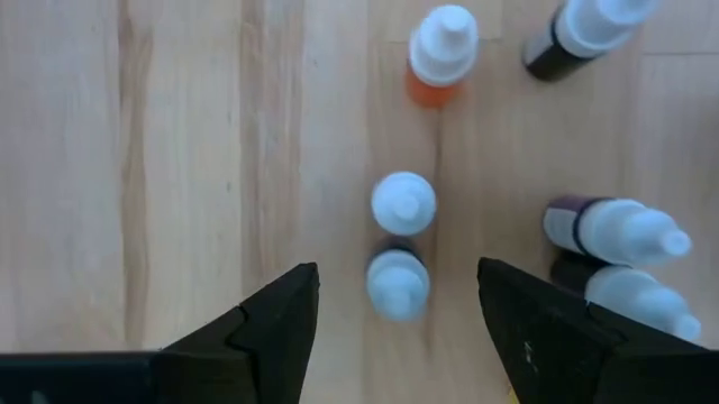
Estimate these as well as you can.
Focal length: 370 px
Operator: Cropping slivers off the image's upper edge, which object is lost sooner, the white cap at (402,194) or the small white-capped bottle at (398,276)?
Robot: The white cap.
Operator: Sorting the white cap at (402,194) and the small white-capped bottle at (398,276) by pixel row counted from the top, smallest first, which ends up first in the list: the small white-capped bottle at (398,276) or the white cap at (402,194)?
Robot: The white cap.
